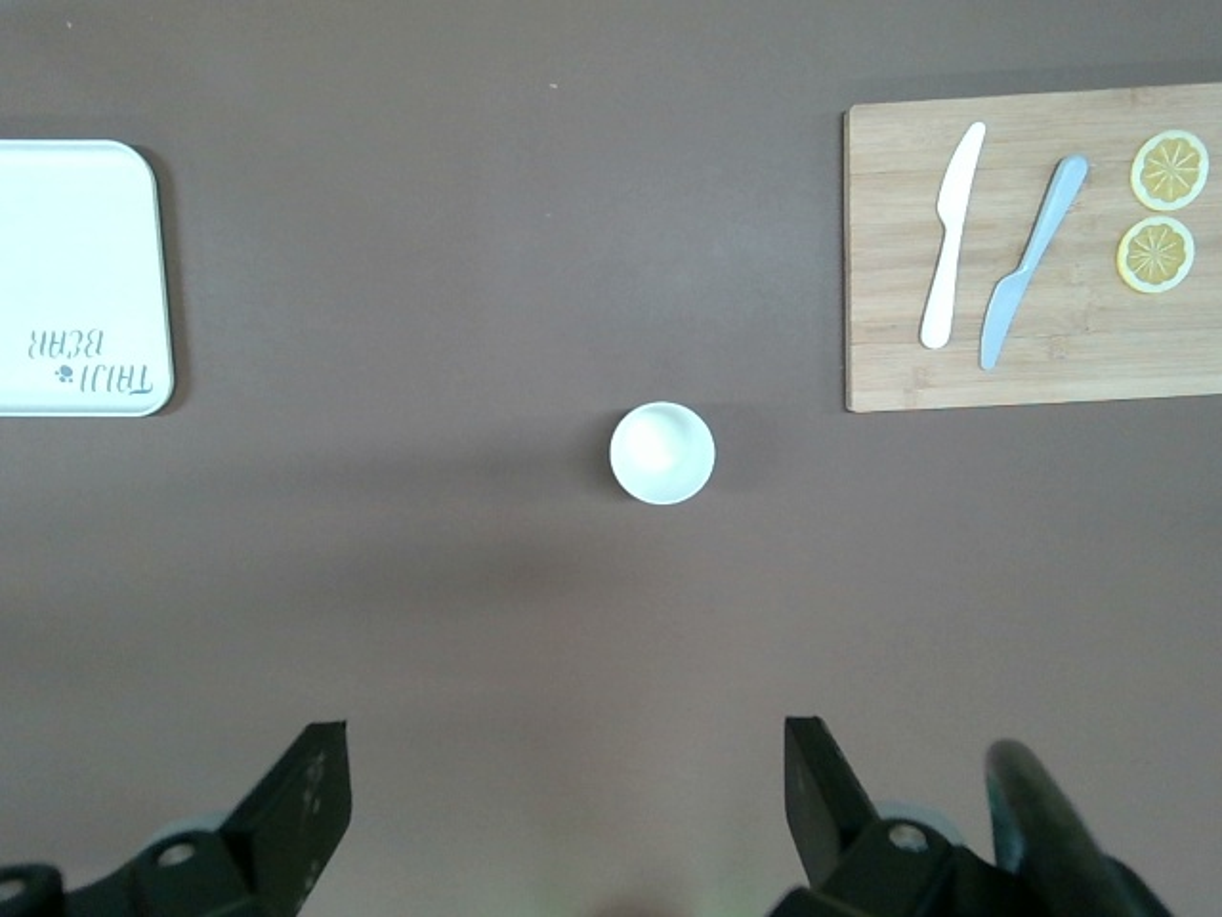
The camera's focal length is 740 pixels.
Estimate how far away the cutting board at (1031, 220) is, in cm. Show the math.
True span ≈ 24.3 cm
Opposite edges: (1025, 95), (1041, 402)
Apparent span = sqrt((1041 - 1025)^2 + (402 - 95)^2) = 307 px
Distance from the camera = focal length * true span / apparent span = 740 * 24.3 / 307 = 58.6 cm
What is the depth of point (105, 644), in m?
0.661
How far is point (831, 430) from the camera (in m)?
0.623
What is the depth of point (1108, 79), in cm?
57.7
